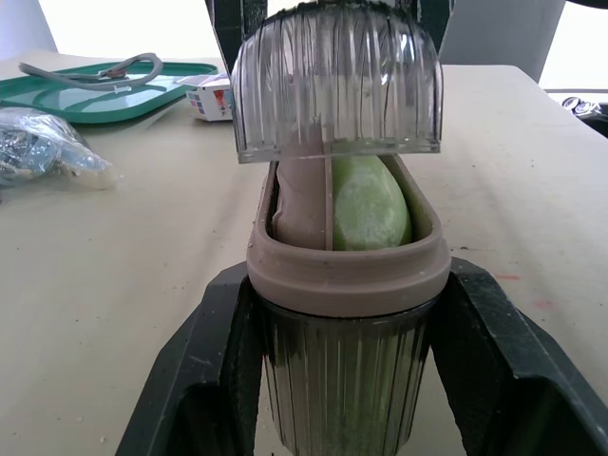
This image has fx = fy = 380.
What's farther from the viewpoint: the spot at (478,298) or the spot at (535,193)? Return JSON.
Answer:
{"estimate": "spot at (535,193)"}
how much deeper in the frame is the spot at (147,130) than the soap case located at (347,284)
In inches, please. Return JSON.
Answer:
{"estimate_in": 11.8}
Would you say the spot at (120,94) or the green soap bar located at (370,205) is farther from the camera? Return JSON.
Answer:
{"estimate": "spot at (120,94)"}
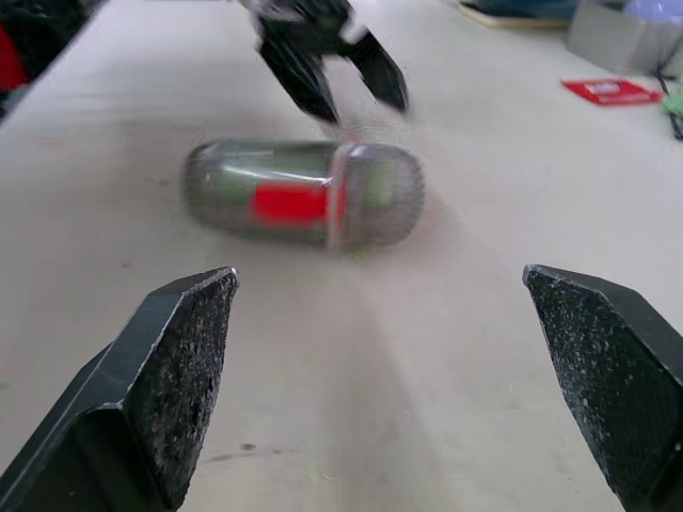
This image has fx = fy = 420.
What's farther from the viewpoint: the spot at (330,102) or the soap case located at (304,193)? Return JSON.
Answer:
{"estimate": "spot at (330,102)"}
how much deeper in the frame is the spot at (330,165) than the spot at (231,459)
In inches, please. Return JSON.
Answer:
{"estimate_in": 2.3}
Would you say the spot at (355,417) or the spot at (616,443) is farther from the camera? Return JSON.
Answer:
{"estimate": "spot at (355,417)"}
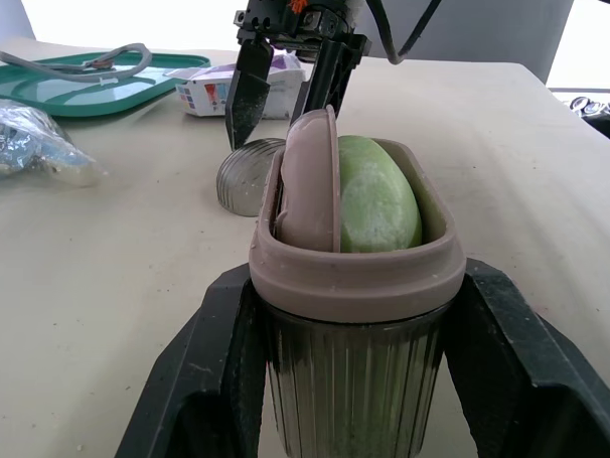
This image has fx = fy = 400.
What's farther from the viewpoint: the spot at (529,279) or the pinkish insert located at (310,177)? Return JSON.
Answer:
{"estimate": "spot at (529,279)"}
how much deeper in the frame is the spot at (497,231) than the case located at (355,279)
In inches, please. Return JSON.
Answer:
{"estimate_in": 6.3}
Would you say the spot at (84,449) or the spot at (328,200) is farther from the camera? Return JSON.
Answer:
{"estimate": "spot at (84,449)"}
